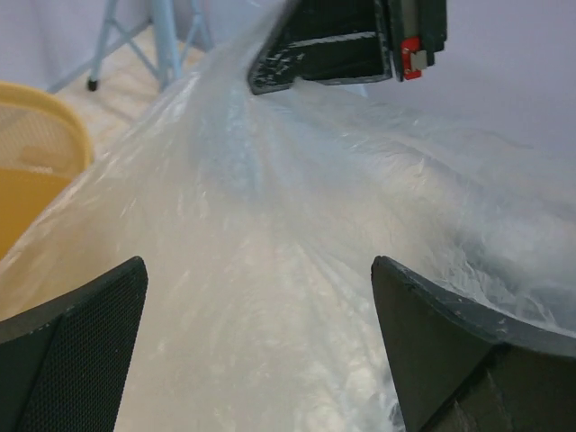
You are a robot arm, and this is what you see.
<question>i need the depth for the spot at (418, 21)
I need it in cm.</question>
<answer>17.2 cm</answer>
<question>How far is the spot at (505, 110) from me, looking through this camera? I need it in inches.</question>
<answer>27.3 in</answer>
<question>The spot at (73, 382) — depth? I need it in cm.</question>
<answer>8.6 cm</answer>
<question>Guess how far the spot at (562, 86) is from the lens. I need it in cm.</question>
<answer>63.0 cm</answer>
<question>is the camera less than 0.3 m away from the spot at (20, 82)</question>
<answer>no</answer>
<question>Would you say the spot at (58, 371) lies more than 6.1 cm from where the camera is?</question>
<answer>yes</answer>
